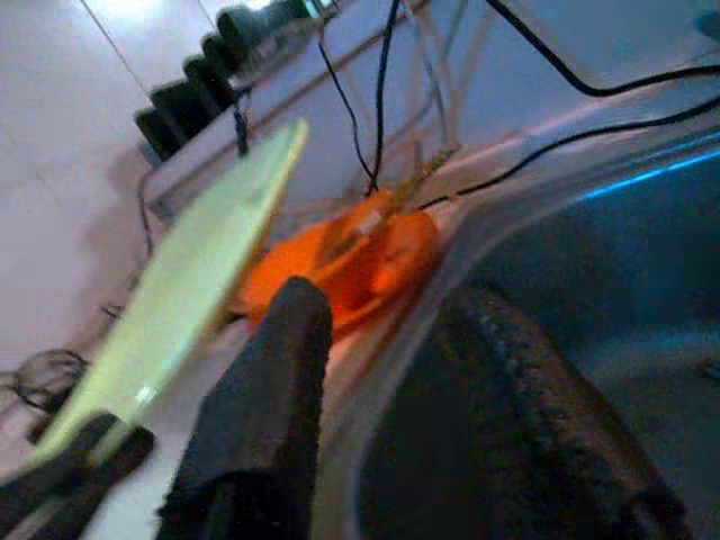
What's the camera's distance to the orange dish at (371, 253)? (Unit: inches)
14.7 in

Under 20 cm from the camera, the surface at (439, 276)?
No

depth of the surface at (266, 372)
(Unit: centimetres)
6.8 cm

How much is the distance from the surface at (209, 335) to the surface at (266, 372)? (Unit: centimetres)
11.1 cm

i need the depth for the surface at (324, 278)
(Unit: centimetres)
35.0 cm

